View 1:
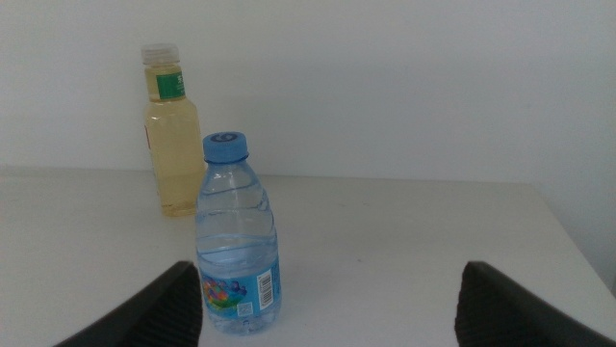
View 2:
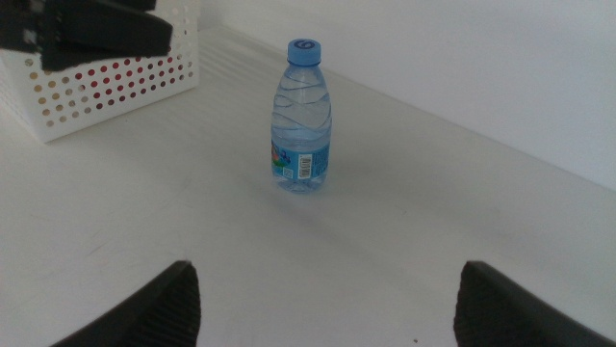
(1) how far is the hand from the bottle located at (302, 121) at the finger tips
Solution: around 31.9 centimeters
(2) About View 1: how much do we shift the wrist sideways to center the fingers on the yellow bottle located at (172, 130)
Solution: 16.7 centimeters to the left
